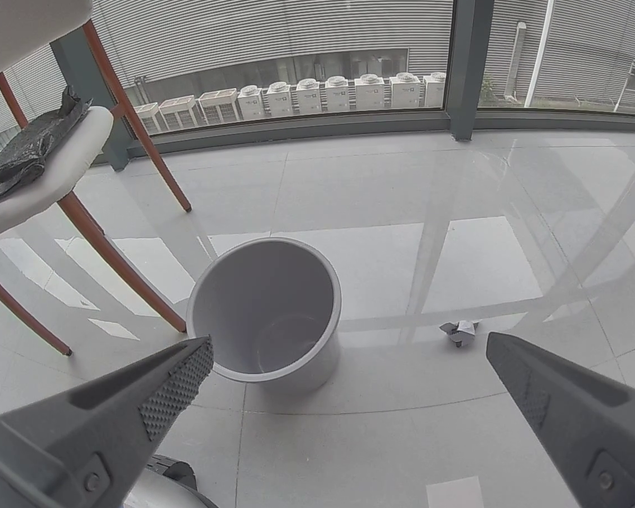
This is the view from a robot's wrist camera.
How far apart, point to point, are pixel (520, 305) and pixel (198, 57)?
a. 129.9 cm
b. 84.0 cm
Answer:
a
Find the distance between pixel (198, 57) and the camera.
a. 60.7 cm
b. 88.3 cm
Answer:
b
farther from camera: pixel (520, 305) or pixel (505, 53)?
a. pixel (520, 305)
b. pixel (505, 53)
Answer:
b
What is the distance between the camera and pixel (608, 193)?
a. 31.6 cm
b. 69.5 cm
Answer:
b
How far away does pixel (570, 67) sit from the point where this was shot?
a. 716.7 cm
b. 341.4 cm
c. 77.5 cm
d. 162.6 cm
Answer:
c
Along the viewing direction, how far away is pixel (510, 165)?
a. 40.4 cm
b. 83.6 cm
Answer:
b
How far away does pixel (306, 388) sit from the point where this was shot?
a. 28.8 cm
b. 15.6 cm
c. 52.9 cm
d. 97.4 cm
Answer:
c
